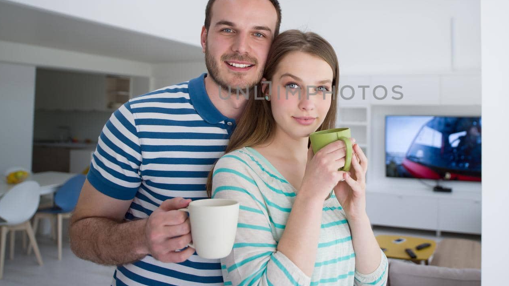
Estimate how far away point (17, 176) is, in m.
4.340
